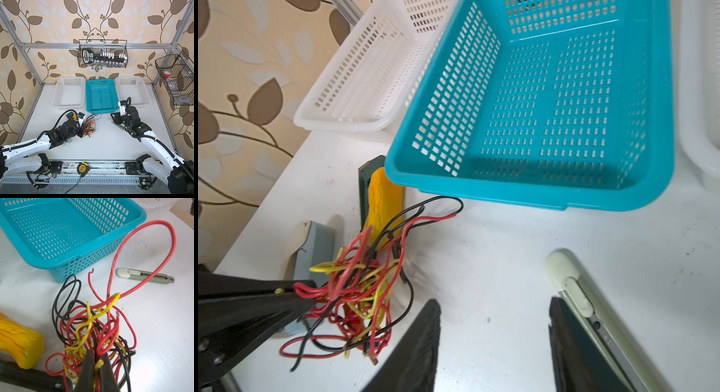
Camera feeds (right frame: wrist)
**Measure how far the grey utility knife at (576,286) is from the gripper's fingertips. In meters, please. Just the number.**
0.155

